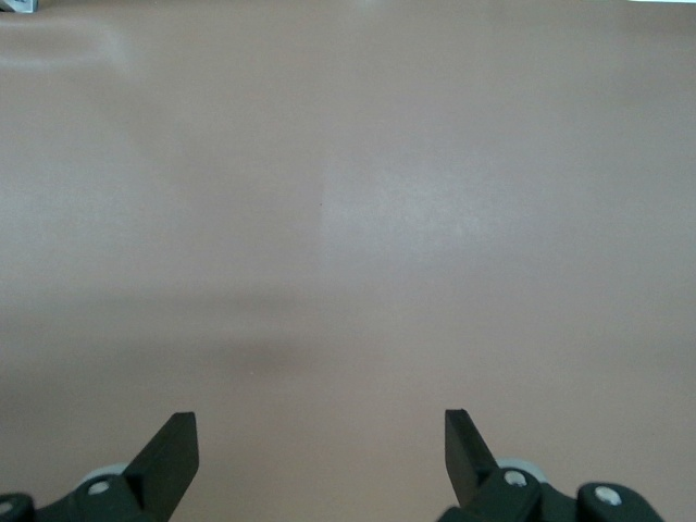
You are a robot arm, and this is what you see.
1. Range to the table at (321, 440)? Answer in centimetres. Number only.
61.9
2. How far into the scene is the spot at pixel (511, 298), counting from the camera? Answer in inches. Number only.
24.4
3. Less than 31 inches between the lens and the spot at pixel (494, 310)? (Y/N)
Y
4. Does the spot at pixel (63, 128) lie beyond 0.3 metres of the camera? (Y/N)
Y
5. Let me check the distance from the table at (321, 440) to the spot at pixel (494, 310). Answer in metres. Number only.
0.320
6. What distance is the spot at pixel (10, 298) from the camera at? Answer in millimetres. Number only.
601
